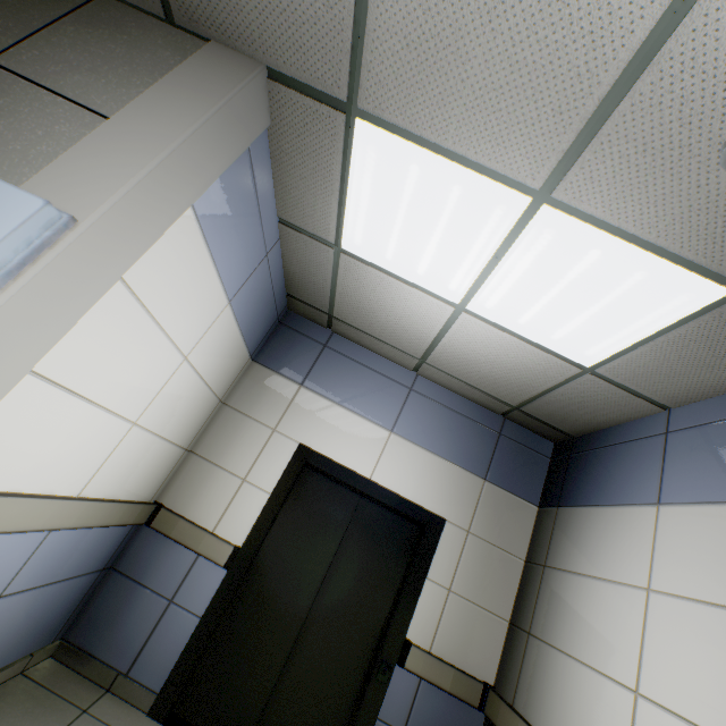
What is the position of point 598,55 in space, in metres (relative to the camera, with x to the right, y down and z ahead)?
(0.79, -1.03, 1.22)

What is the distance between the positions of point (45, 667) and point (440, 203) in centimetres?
393

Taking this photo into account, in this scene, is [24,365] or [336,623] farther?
[336,623]

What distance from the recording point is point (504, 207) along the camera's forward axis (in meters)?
1.82

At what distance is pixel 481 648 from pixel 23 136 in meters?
4.25

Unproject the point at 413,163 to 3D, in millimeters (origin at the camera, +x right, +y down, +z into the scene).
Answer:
(257, -1012, 1846)

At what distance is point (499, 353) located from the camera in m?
2.86

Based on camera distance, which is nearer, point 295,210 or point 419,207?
point 419,207

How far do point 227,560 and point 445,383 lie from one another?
2496 mm

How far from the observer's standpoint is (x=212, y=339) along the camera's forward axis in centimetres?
265

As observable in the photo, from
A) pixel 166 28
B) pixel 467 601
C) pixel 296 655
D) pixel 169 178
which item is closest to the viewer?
pixel 169 178

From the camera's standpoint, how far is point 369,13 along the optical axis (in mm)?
1404

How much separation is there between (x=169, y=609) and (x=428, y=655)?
80.1 inches

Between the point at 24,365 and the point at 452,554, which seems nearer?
the point at 24,365

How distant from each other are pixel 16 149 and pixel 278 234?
5.22 ft

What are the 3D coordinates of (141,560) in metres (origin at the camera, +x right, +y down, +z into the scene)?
(-1.76, 1.57, 2.88)

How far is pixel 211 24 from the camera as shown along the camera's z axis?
171cm

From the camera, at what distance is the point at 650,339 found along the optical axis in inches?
83.2

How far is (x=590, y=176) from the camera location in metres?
1.53

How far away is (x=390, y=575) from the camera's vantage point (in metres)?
3.17

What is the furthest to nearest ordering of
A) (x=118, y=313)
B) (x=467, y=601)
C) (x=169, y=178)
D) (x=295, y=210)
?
(x=467, y=601), (x=295, y=210), (x=118, y=313), (x=169, y=178)

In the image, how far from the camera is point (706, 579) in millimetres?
1803

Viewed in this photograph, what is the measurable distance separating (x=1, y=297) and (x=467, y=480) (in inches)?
135
